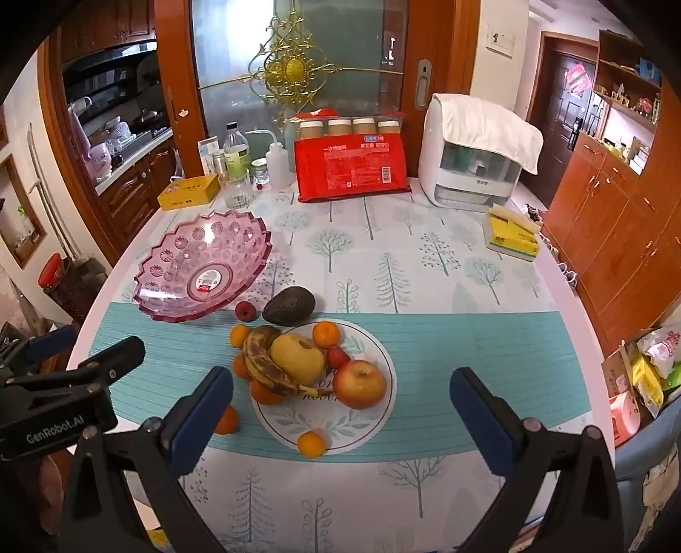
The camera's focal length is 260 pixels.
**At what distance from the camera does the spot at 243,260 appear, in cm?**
47.1 cm

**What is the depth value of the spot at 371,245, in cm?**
52.5 cm

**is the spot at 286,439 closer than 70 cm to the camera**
yes

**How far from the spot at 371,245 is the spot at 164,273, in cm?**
42.8 cm

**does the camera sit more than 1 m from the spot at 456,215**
no

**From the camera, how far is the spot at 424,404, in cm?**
32.6 cm

